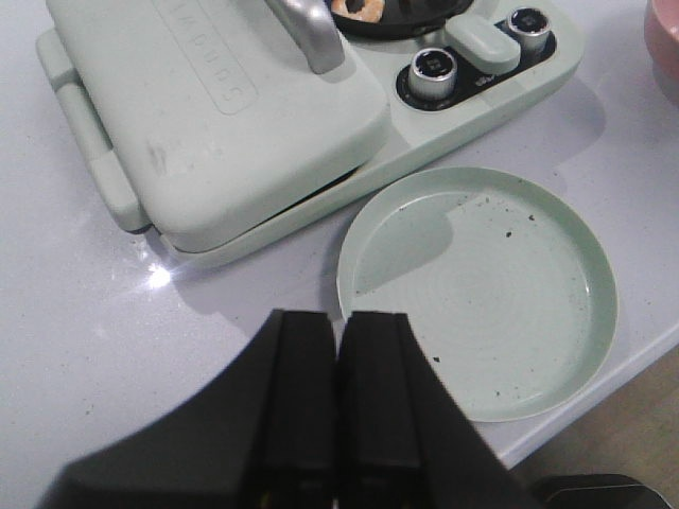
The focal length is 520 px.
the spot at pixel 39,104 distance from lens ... 469 mm
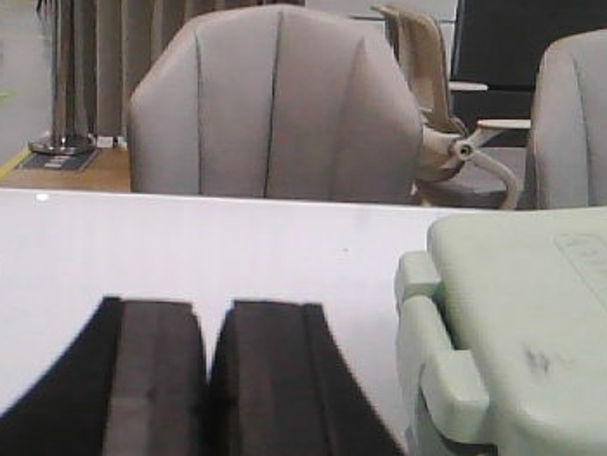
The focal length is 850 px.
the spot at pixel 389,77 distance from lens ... 1405 mm
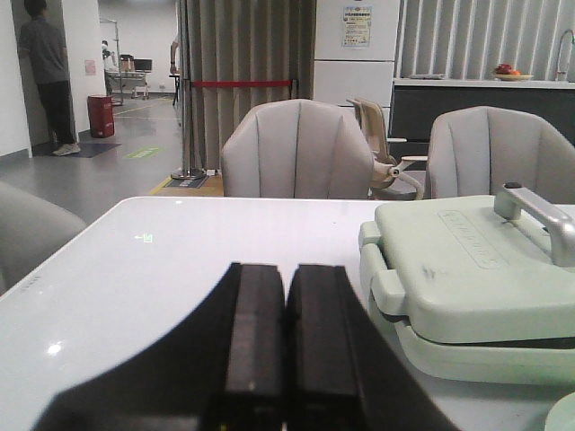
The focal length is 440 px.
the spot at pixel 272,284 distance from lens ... 105 mm
